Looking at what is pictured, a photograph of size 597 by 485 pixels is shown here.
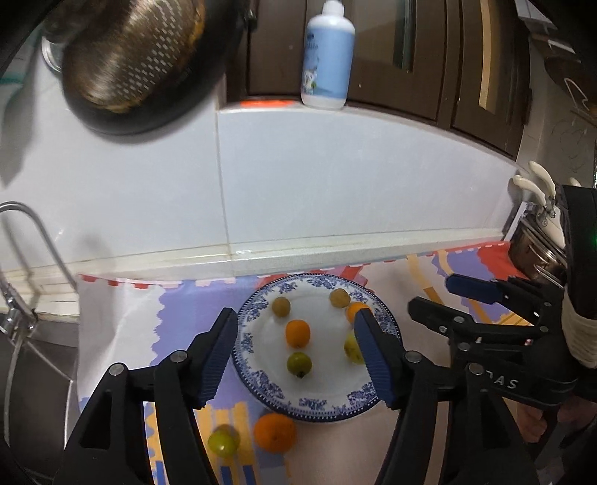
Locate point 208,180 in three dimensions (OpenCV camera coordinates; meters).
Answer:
(-0.107, -0.090, 0.257)

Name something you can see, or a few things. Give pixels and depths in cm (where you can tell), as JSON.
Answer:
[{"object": "blue-and-white plate", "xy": [258, 377], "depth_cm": 22.7}, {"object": "green fruit", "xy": [223, 441], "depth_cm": 15.5}, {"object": "blue bottle", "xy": [327, 56]}, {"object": "tap", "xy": [48, 240]}, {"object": "strainer", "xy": [131, 63]}]

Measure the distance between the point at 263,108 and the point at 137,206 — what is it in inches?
8.08

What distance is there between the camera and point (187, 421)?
0.147ft

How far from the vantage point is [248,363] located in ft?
0.782

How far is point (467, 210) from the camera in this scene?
386 mm

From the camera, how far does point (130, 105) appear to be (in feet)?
0.473

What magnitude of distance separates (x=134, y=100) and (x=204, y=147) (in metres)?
0.103

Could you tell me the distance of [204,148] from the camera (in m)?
0.231

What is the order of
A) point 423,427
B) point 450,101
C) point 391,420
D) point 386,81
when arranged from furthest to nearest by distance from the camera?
1. point 450,101
2. point 386,81
3. point 391,420
4. point 423,427

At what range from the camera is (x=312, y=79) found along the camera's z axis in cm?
21.5

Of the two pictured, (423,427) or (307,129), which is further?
(307,129)

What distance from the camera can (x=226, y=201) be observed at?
0.282 meters

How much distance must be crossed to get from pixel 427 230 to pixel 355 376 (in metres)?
0.313

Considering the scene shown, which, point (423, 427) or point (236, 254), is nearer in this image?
point (423, 427)

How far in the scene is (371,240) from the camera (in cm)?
37.3

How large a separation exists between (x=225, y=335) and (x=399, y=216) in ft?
1.146

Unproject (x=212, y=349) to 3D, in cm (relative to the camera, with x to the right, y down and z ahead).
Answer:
(-3.3, 3.8, 8.1)
